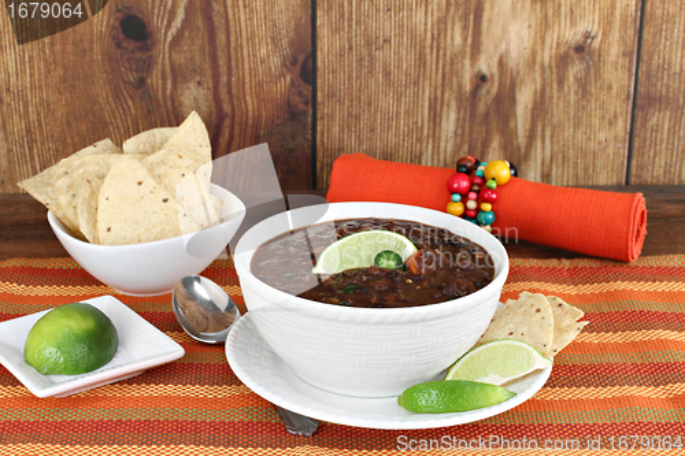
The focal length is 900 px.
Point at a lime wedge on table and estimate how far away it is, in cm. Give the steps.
Position in the image: (451, 396)
Endpoints: (397, 399), (515, 393)
Apparent span = √((515 − 397)² + (399 − 393)²) = 118 px
True span ≈ 5.5 cm
Distance from the camera = focal length × true span / apparent span = 900 × 5.5 / 118 = 41.9 cm
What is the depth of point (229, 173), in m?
0.801
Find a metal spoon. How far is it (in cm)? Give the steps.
Position in the image: (217, 326)
Endpoints: (180, 281), (308, 436)
Apparent span = √((308 − 180)² + (436 − 281)²) = 201 px
True span ≈ 11.8 cm
Distance from the camera = focal length × true span / apparent span = 900 × 11.8 / 201 = 52.8 cm
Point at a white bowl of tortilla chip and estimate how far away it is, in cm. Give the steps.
Position in the image: (155, 254)
Endpoints: (81, 266), (234, 233)
Apparent span = √((234 − 81)² + (266 − 233)²) = 157 px
True span ≈ 9.5 cm
Distance from the camera = focal length × true span / apparent span = 900 × 9.5 / 157 = 54.5 cm
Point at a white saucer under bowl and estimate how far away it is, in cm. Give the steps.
Position in the image: (339, 406)
Endpoints: (232, 367), (525, 400)
Apparent span = √((525 − 232)² + (400 − 367)²) = 295 px
True span ≈ 14.4 cm
Distance from the camera = focal length × true span / apparent span = 900 × 14.4 / 295 = 43.9 cm
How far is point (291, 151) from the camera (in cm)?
78.7
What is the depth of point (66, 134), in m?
0.770
